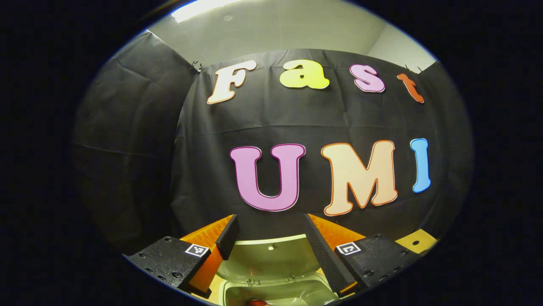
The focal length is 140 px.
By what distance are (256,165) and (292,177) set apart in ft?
0.489

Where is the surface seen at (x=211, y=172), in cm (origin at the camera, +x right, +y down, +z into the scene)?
(-26.6, 8.8, 56.1)

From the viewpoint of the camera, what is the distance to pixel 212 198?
1.823 feet

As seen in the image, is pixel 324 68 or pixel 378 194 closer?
pixel 378 194

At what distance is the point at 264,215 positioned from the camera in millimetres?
498

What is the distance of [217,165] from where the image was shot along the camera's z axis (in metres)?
0.557

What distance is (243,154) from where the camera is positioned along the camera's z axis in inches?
20.97

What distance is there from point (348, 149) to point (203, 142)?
0.619 meters

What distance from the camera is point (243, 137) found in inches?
21.23

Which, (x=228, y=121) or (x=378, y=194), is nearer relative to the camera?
(x=378, y=194)

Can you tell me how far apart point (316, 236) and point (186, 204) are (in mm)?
684

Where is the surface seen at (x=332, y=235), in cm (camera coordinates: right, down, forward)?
(5.2, 7.7, 8.8)

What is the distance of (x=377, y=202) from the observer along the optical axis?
1.258ft

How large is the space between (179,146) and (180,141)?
0.031 m

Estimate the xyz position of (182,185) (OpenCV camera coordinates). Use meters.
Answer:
(-0.449, 0.175, 0.564)

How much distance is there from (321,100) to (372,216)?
0.582m

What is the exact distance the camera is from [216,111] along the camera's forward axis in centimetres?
58.4

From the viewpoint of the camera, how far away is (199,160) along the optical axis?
578mm

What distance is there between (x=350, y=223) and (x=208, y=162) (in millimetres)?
673

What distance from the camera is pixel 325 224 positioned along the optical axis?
113 millimetres
